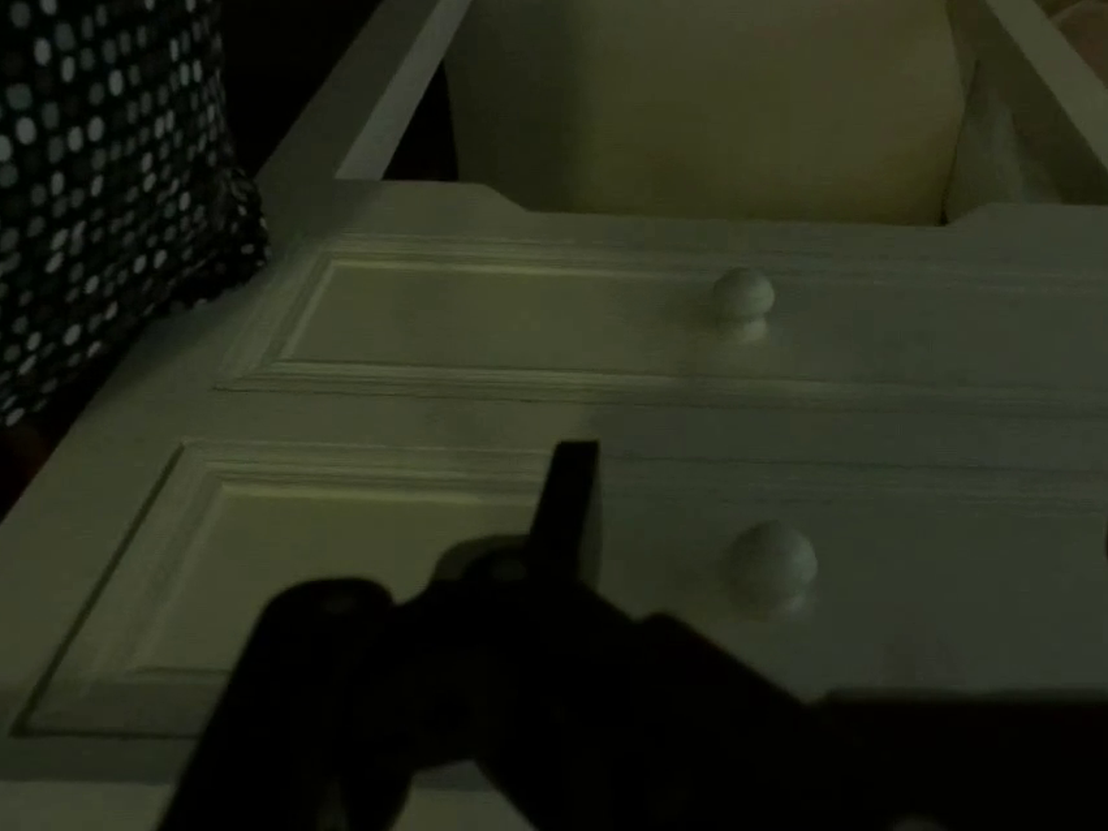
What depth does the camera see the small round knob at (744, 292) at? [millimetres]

It's roughly 291 millimetres from the lens.

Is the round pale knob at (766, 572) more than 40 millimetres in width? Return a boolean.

False

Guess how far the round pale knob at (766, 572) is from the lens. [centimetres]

Close to 21.1 centimetres.

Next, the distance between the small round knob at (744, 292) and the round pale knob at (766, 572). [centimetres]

That's roughly 10.5 centimetres.

